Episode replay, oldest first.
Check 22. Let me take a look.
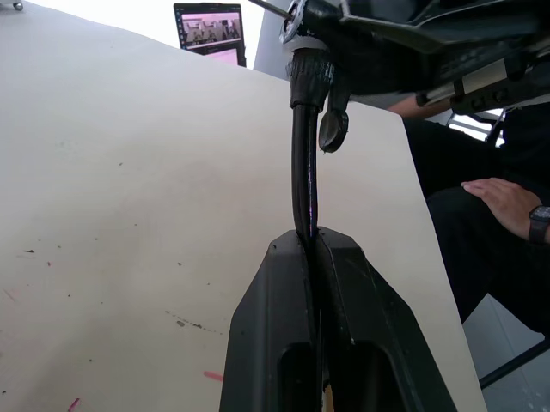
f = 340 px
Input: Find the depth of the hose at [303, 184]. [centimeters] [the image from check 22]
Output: 9.6
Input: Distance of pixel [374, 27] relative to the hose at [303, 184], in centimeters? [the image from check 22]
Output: 4.4
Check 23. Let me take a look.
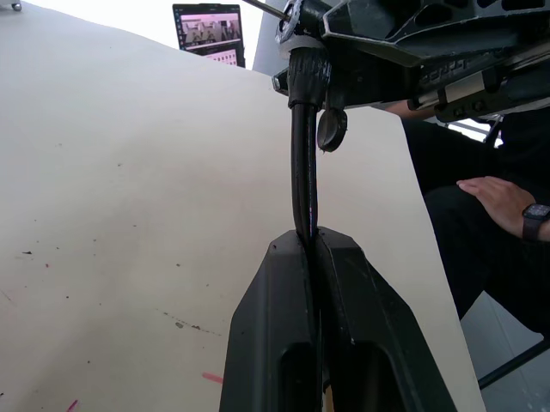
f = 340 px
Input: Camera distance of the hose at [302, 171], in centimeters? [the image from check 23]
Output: 9.3
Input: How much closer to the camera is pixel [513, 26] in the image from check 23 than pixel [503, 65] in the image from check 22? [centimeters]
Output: 2.5
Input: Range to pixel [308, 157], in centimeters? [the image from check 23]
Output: 9.4
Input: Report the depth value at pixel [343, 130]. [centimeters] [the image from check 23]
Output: 10.2
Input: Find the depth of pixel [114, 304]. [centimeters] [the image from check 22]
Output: 16.8
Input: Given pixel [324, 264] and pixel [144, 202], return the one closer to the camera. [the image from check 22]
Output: pixel [324, 264]
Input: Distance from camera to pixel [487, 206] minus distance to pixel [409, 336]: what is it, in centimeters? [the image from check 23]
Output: 55.7
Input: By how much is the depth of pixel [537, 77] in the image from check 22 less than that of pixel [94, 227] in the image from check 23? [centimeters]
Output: 9.1
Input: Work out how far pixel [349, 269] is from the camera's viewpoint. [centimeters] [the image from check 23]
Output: 7.1
